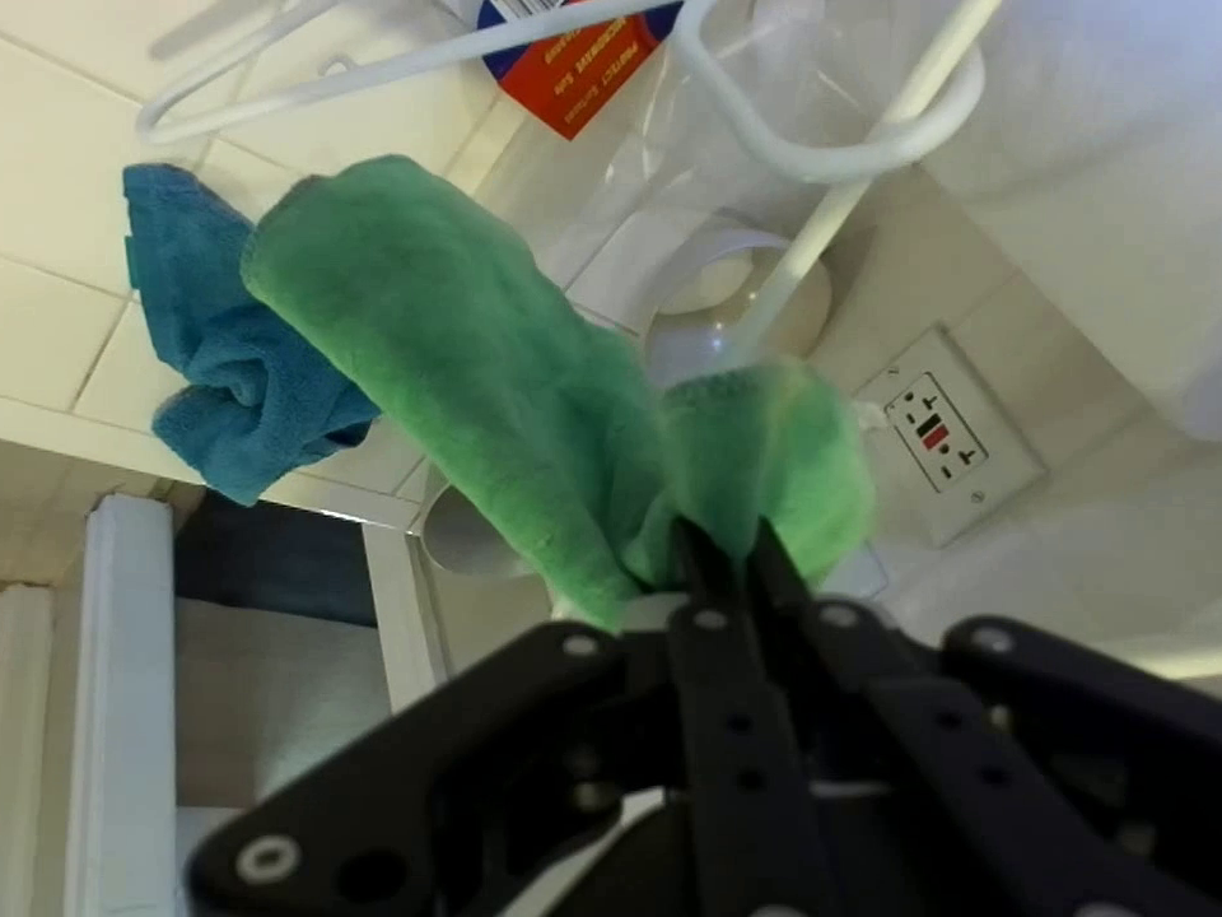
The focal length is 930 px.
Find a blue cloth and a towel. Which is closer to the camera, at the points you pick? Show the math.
Blue cloth: at (236, 343), depth ≈ 52.6 cm
Towel: at (490, 343), depth ≈ 18.1 cm
Compare the depths: 18.1 < 52.6
Answer: towel
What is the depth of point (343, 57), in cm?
45.9
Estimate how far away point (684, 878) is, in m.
0.08
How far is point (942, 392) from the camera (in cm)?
55.6
